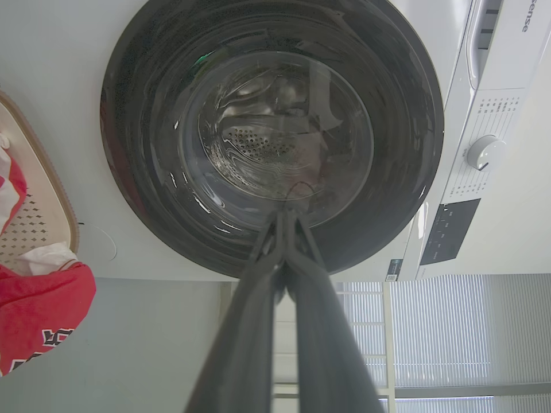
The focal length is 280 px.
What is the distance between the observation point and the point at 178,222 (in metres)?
0.49

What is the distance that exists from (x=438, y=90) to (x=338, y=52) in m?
0.14

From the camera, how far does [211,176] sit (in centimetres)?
51.3

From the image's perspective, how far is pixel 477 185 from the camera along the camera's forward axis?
0.46 meters

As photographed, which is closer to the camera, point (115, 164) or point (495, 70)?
point (495, 70)

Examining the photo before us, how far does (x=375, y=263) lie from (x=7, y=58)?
69.1 centimetres

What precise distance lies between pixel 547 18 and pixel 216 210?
55.9 centimetres

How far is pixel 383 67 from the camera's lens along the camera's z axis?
338 millimetres

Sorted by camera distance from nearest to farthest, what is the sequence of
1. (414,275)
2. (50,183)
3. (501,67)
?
(501,67) < (50,183) < (414,275)

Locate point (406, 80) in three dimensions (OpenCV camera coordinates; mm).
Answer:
(166, -161, 339)

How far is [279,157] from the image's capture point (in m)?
0.50

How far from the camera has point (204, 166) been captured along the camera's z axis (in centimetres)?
50.2

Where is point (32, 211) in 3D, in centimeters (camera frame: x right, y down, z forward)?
(-38.7, 0.8, 46.3)

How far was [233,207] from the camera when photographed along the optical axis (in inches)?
21.18

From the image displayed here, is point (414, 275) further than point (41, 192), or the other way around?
point (414, 275)

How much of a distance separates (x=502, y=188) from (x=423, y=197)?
0.19 meters

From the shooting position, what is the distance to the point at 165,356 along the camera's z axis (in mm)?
1003

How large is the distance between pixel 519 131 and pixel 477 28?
0.619 feet

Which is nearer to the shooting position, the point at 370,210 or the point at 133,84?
the point at 133,84

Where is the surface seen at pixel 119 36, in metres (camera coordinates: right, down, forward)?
(-0.209, -0.227, 0.376)

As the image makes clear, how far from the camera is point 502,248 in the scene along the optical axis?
0.55 meters

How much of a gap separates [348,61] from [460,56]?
6.03 inches

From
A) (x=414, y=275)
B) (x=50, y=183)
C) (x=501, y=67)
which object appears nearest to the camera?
(x=501, y=67)
